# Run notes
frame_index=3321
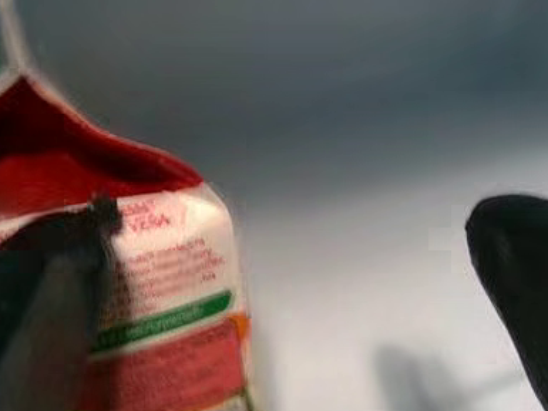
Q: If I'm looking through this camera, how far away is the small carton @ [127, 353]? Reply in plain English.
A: It's about 11.6 centimetres away.
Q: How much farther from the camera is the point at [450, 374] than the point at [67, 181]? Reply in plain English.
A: It's 9.6 centimetres deeper.
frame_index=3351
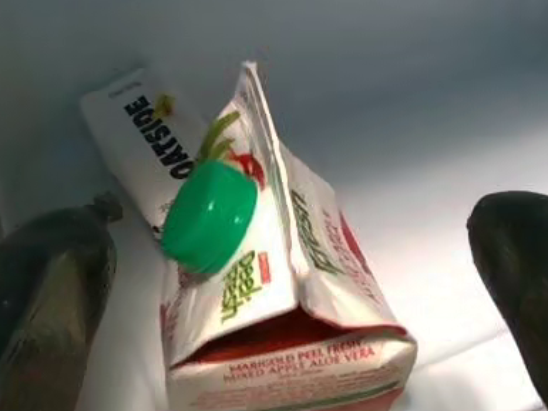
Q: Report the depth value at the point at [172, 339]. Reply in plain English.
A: I'd estimate 14.9 centimetres.
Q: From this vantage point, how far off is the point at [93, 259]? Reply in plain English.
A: Roughly 8.6 centimetres.
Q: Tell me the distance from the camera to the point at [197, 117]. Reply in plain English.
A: Roughly 25.8 centimetres from the viewpoint.
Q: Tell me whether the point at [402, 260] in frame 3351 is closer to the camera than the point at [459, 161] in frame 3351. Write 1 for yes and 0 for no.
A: 1
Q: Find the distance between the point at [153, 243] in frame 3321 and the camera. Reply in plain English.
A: Roughly 11.4 centimetres.
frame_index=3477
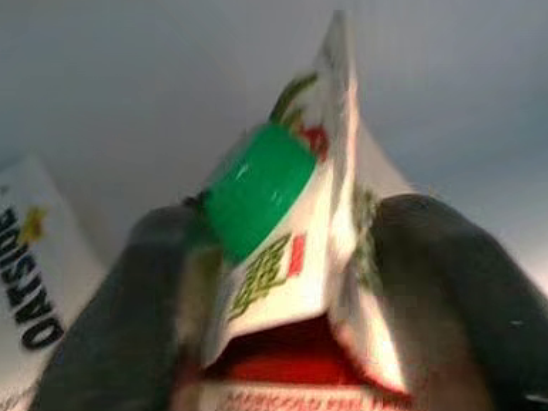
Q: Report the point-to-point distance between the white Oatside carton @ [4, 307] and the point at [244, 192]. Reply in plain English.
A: They're about 10.0 centimetres apart.
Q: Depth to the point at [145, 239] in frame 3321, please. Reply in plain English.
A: 11.3 centimetres from the camera.
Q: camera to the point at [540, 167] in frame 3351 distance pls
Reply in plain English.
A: It's 31.0 centimetres away.
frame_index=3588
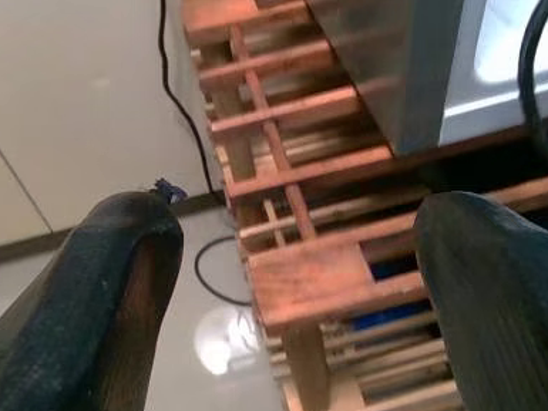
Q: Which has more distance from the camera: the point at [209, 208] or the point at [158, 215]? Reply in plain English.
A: The point at [209, 208] is deeper.
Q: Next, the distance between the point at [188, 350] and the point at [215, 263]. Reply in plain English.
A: Approximately 14.5 centimetres.
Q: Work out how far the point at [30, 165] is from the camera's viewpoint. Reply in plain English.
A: The camera is 78.8 centimetres from the point at [30, 165].
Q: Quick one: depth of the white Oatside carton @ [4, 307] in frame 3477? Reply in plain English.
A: The camera is 16.3 centimetres from the white Oatside carton @ [4, 307] in frame 3477.
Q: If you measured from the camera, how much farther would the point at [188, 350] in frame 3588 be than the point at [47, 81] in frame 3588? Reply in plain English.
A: The point at [188, 350] in frame 3588 is farther by 20.2 centimetres.
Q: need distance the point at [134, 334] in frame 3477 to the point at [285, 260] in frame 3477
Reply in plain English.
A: The distance is about 3.1 centimetres.
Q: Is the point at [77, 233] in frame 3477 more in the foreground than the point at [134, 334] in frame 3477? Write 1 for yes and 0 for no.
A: 0
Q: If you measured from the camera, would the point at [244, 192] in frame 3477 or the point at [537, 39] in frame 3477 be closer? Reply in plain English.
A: The point at [244, 192] in frame 3477, by the look of it.
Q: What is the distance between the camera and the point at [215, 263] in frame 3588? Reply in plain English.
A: Looks like 95.5 centimetres.
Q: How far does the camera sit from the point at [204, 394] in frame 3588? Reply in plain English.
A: Maybe 85.7 centimetres.
